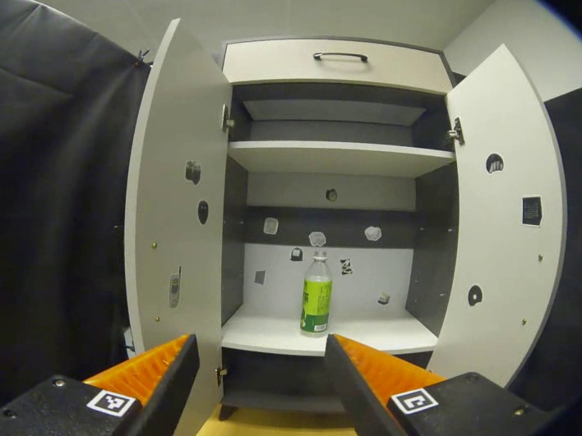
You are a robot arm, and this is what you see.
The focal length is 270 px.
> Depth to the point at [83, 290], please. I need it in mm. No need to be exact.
532 mm.
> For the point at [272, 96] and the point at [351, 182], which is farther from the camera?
The point at [351, 182].
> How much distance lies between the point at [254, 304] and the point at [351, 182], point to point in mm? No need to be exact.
480 mm.
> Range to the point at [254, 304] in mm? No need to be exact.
721 mm.
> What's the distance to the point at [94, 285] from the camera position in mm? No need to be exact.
580 mm.
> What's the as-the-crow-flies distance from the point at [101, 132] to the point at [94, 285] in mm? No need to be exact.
521 mm.
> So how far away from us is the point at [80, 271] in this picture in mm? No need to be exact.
526 mm.
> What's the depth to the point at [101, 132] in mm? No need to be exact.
592 mm.
